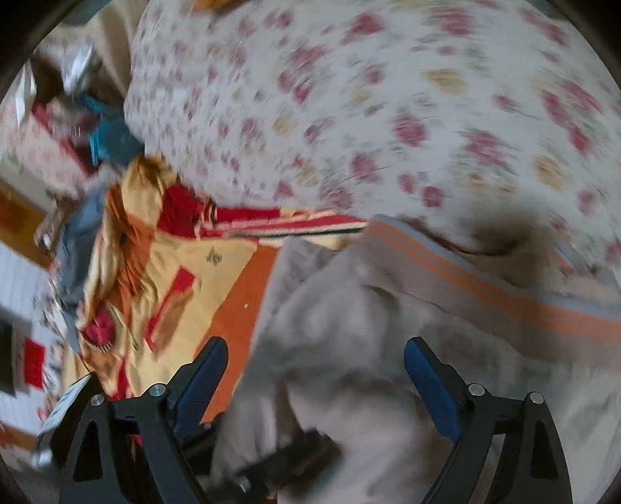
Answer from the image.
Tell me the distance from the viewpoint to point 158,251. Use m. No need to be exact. 0.39 metres
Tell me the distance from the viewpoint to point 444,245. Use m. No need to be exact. 0.20 metres
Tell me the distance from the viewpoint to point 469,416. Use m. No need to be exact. 0.06 metres
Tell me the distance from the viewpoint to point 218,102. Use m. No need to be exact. 0.26 metres
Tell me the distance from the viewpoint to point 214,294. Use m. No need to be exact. 0.30 metres
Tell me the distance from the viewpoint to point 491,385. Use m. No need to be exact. 0.10 metres
